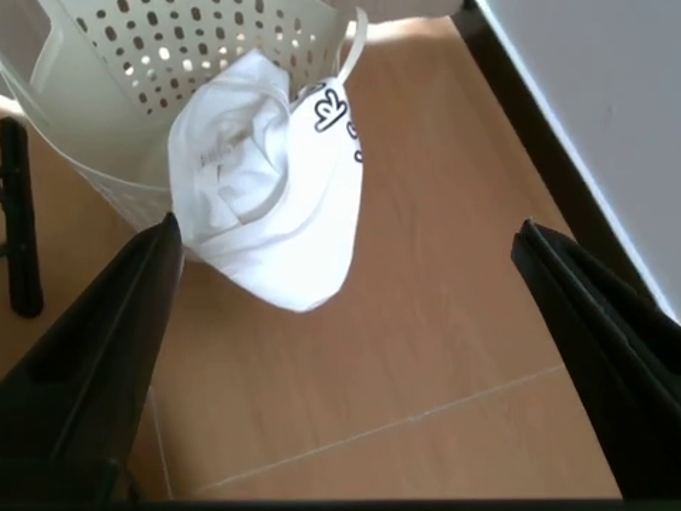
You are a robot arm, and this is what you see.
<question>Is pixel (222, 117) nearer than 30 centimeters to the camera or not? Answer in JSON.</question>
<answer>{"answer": false}</answer>
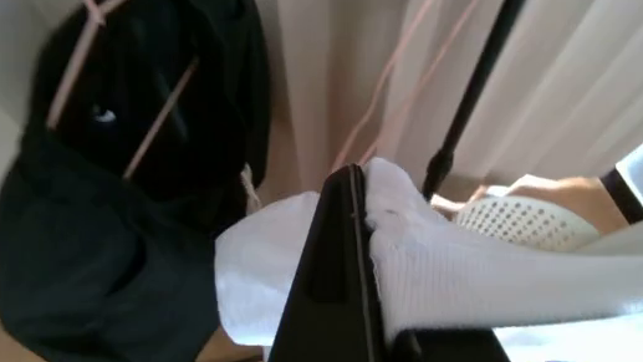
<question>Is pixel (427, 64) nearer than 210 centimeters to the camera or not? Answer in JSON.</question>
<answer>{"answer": true}</answer>
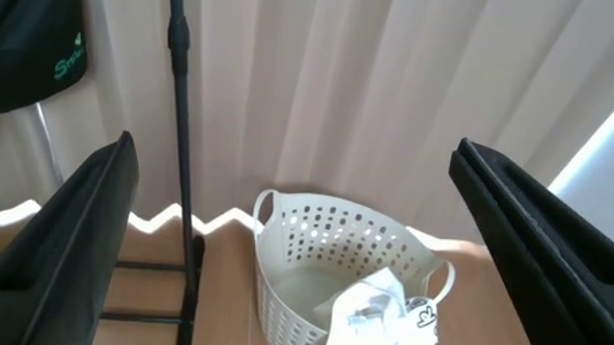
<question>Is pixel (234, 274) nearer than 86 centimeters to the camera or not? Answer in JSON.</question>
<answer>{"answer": false}</answer>
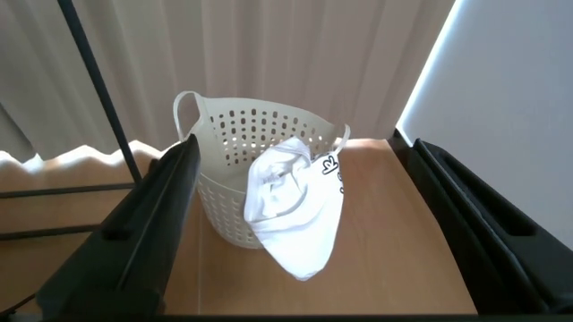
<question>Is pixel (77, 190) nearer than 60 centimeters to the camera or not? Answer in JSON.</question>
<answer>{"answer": false}</answer>
